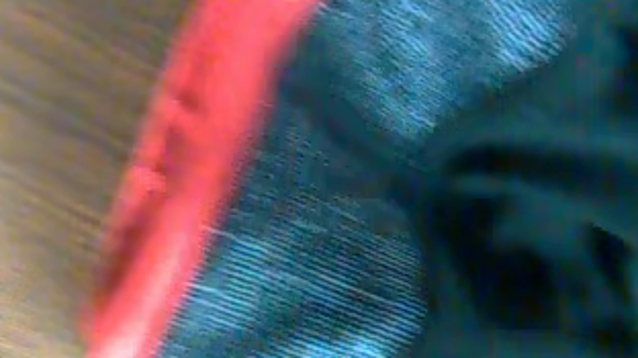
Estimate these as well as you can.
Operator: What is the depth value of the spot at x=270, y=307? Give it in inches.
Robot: 6.3 in
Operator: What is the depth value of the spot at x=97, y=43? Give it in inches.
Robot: 5.7 in
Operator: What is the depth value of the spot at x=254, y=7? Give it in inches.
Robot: 5.7 in
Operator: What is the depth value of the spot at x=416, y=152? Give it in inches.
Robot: 6.6 in
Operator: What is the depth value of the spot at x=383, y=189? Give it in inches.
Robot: 6.5 in
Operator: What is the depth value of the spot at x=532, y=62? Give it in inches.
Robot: 6.8 in
